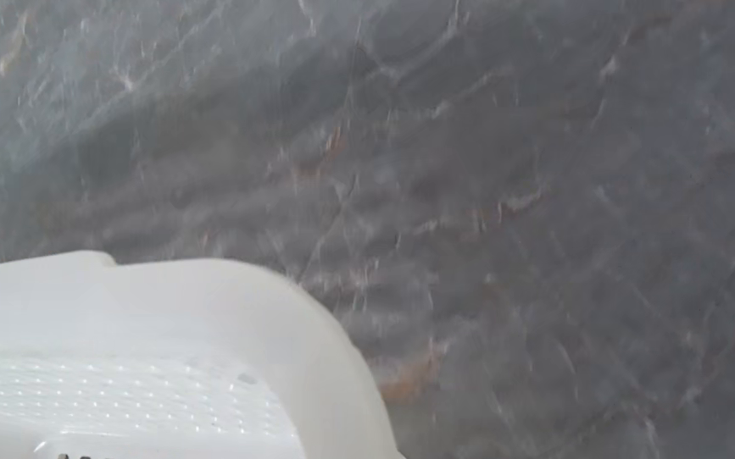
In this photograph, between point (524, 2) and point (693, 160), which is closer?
point (693, 160)

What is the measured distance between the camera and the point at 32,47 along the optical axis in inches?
13.04

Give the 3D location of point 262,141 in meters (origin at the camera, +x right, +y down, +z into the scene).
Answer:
(-0.042, -0.032, 0.234)

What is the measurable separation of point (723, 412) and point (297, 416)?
0.12 meters

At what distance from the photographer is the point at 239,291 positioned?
0.279ft

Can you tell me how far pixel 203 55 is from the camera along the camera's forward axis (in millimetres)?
260

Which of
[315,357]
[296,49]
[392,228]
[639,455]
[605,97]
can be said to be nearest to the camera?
[315,357]

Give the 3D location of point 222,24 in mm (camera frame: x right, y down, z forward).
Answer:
(-63, -81, 258)

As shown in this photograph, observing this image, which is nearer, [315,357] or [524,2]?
[315,357]

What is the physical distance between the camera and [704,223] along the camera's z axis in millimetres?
155

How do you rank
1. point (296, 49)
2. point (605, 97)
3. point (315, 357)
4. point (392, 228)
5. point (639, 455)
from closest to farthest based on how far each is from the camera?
point (315, 357), point (639, 455), point (605, 97), point (392, 228), point (296, 49)

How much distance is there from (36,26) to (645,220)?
0.33 meters

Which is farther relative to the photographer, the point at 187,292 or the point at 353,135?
the point at 353,135

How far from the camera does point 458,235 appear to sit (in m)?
0.19

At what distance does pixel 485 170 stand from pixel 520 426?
0.249 feet

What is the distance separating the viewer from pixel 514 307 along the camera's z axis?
173mm

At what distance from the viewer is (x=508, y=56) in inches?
7.60

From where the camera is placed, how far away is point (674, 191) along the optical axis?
0.16 m

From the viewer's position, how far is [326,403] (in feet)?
0.24

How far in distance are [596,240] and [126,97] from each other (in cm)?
22.2

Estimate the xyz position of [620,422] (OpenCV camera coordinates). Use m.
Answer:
(0.069, 0.050, 0.152)

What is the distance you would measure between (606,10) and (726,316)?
0.09m

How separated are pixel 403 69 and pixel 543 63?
48 mm
